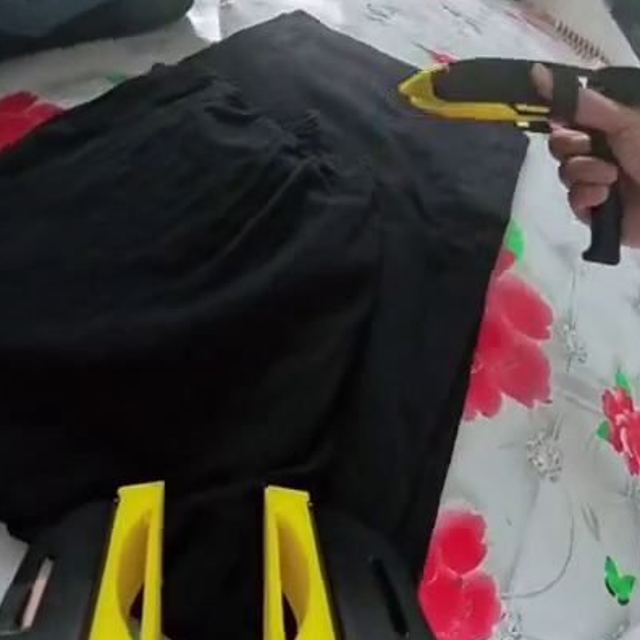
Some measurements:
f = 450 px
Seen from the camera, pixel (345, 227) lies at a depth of 267 mm.
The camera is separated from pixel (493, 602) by 201 mm.
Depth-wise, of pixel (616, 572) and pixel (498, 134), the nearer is pixel (616, 572).
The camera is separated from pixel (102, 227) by 206 mm.
